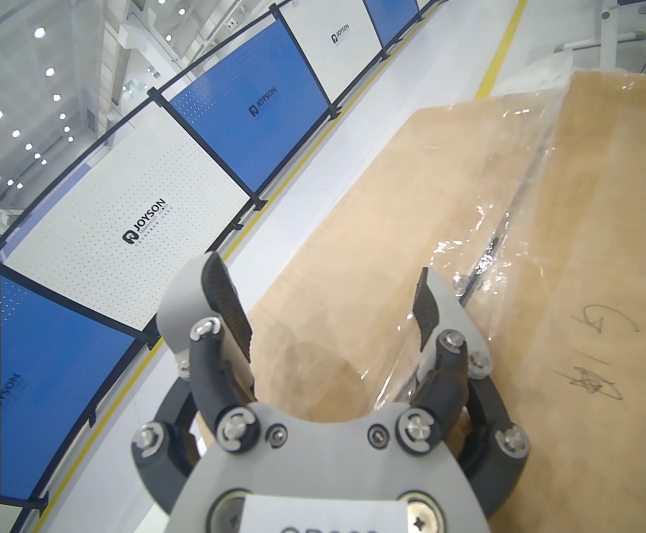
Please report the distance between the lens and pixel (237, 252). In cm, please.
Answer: About 196.6 cm.
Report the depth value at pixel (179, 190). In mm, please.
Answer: Maybe 1794 mm.
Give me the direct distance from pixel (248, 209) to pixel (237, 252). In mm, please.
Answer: Best guess: 474 mm.
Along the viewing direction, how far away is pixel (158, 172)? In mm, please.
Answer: 1683 mm.
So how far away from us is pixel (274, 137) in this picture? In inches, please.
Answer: It's roughly 88.2 in from the lens.
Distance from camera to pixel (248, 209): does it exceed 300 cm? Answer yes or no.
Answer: no
